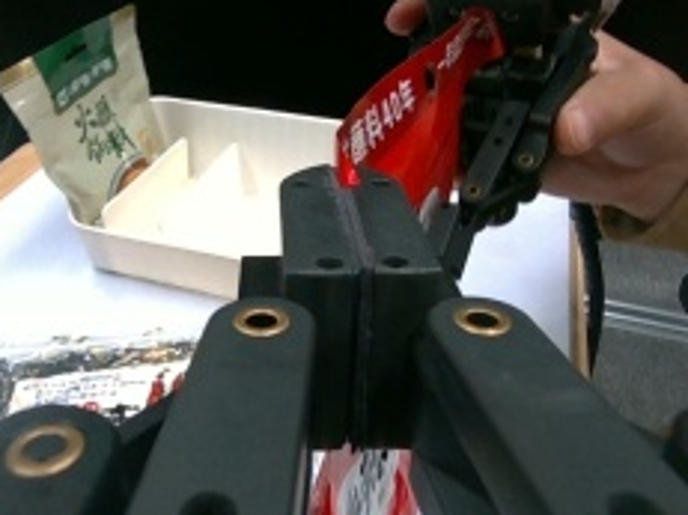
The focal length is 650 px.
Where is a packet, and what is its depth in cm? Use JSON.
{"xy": [75, 90], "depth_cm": 47.2}
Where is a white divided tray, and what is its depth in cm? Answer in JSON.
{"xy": [192, 215], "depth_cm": 52.4}
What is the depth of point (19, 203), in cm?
60.8
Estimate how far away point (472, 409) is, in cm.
6.6
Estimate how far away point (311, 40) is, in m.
0.972
